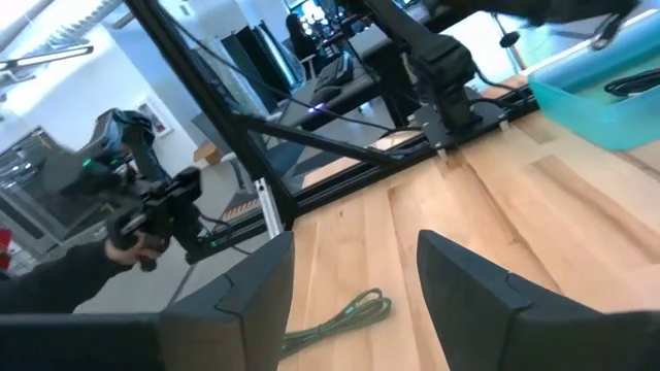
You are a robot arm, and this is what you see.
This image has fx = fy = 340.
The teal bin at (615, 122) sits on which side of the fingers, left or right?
Hmm, right.
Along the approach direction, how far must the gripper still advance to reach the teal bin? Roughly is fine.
Roughly 27 cm ahead of the tips.
